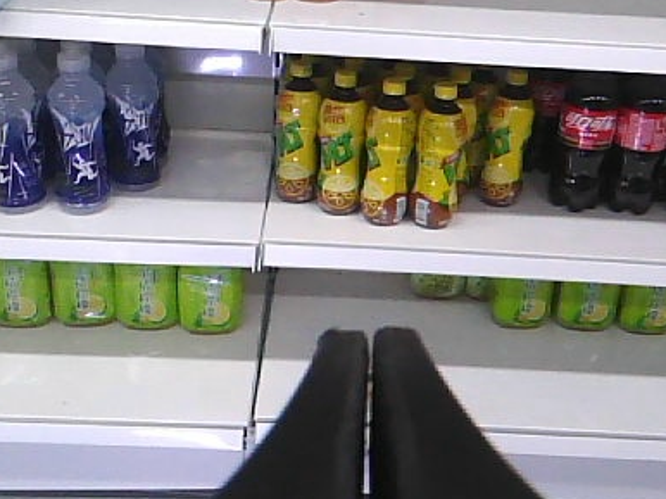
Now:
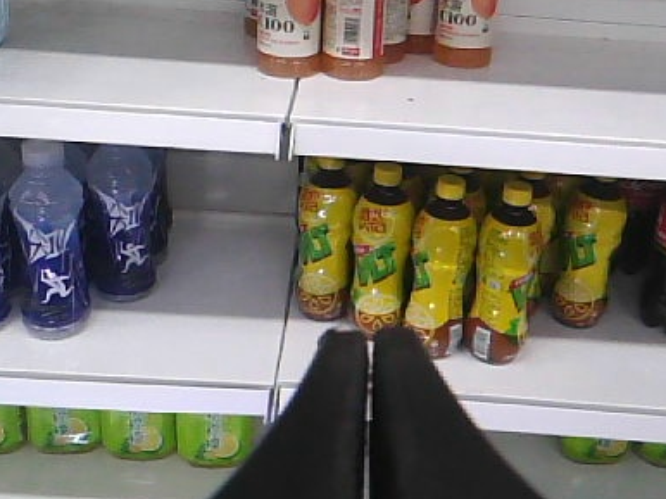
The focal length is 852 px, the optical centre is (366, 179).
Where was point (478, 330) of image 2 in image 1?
[419, 201]
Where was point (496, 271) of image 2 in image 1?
[431, 151]
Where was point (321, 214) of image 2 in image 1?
[294, 112]
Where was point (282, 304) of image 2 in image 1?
[263, 190]
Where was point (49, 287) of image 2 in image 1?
[79, 171]
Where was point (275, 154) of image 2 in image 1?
[258, 51]
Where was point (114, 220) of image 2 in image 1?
[128, 122]
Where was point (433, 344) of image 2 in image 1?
[384, 213]
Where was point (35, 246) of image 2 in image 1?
[68, 136]
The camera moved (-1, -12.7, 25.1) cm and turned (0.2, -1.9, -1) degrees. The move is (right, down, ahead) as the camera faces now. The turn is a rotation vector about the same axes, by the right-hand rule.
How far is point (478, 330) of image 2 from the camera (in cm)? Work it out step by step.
Match in image 1: (419, 201)
Lens distortion: small
Without the rotation = (419, 201) rotated by (-0.2, 1.9, 1) degrees = (447, 205)
Shift in y = 205 - 330 = -125 px
Pixels from centre = 205 - 179 = 26 px
Depth = (focal length * move down - pixels from centre * move ahead) / shift = (852 * (-12.7) - 26 * 25.1) / (-125) = (-10820.4 - 652.6) / (-125) = -11473 / (-125) = 91.8 cm
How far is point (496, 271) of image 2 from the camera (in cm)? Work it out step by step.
Match in image 1: (431, 151)
Lens distortion: small
Without the rotation = (431, 151) rotated by (-0.2, 1.9, 1) degrees = (460, 155)
Shift in y = 155 - 271 = -116 px
Pixels from centre = 155 - 179 = -24 px
Depth = (focal length * move down - pixels from centre * move ahead) / shift = (852 * (-12.7) - (-24) * 25.1) / (-116) = (-10820.4 - (-602.4)) / (-116) = -10218 / (-116) = 88.1 cm
